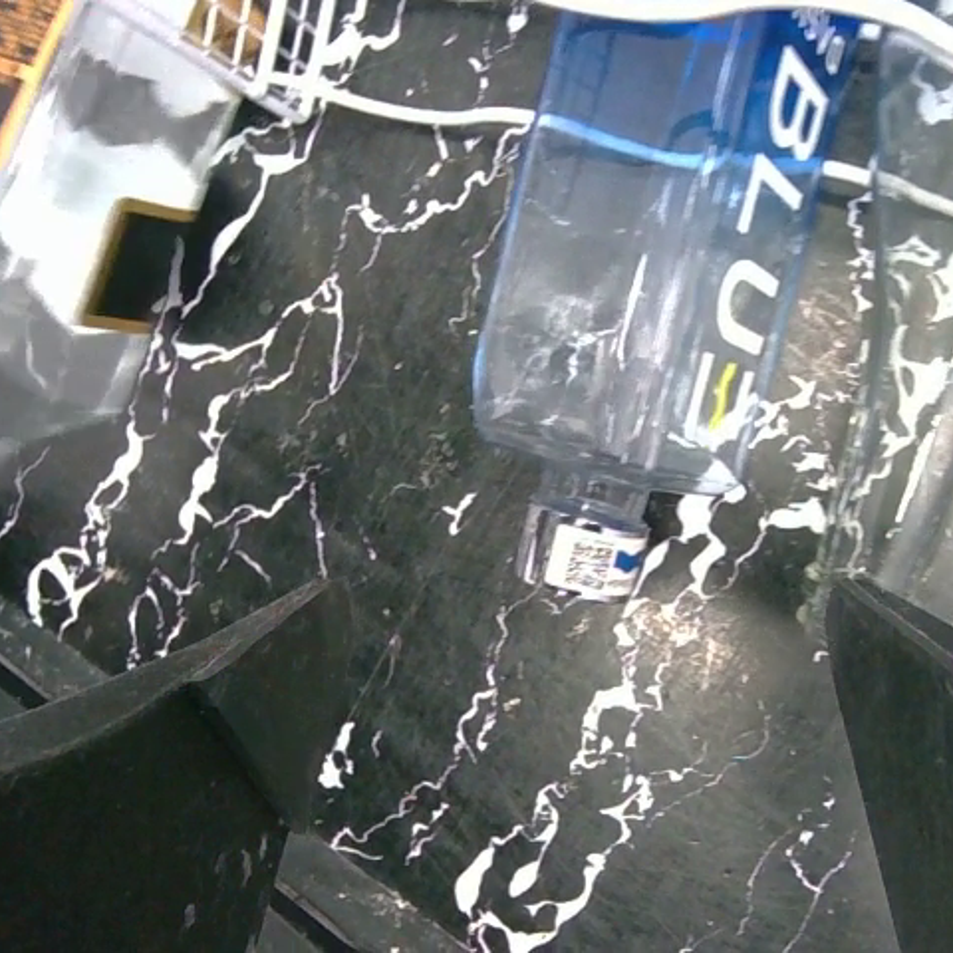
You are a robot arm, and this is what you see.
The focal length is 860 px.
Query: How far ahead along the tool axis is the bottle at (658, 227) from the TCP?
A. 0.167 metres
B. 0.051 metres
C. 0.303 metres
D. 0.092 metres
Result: D. 0.092 metres
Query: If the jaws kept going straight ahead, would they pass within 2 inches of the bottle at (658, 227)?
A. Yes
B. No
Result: A. Yes
